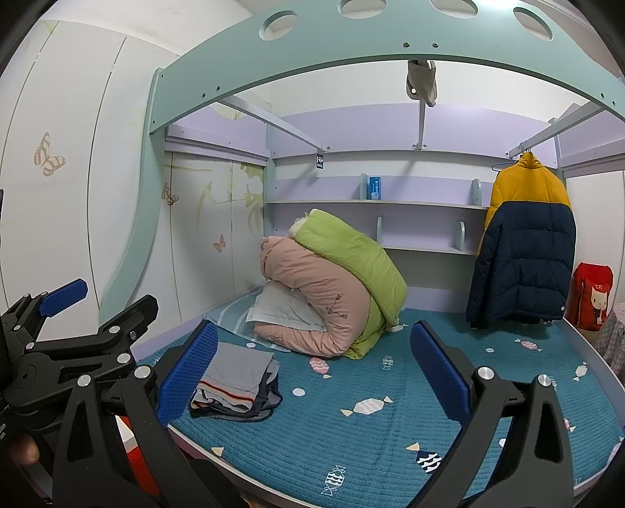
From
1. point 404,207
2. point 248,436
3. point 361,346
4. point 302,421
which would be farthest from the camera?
point 404,207

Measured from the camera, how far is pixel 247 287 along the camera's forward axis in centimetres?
141.5

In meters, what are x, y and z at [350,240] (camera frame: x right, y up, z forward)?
(0.171, 0.062, 1.048)

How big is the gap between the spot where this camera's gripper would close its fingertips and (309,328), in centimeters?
83.9

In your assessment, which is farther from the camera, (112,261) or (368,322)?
(368,322)

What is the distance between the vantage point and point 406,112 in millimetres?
1135

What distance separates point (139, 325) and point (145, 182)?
86.9 cm

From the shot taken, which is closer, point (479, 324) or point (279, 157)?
point (479, 324)

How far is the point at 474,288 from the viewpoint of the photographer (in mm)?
897

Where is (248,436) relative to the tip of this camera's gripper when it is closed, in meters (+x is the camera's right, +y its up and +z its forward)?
(-0.174, -0.454, 0.370)

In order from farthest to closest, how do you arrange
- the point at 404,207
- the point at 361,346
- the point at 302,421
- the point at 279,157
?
the point at 279,157 → the point at 404,207 → the point at 361,346 → the point at 302,421

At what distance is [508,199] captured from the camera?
751 millimetres

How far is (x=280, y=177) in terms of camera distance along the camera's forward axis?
153.1 cm

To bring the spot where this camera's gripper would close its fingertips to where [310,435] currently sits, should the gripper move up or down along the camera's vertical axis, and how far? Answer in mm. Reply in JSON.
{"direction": "down", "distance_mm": 453}

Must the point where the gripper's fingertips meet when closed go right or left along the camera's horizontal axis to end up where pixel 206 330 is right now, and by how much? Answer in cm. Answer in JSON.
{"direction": "left", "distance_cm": 5.1}

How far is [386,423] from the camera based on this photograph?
0.544 m

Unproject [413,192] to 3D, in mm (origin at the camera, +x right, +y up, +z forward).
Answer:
(556, 342, 1212)

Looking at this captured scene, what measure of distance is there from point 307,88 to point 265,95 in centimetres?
30.5

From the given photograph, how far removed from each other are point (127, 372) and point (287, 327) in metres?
0.913

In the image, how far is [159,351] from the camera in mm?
807

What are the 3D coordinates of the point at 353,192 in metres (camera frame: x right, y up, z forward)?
(0.239, 0.356, 1.332)

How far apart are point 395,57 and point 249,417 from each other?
3.179 ft

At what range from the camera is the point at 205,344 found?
100mm

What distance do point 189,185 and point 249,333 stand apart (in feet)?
2.413

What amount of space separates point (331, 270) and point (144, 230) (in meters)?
0.743

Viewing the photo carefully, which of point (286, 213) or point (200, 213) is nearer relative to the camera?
point (200, 213)

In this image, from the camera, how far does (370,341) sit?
95.4 centimetres
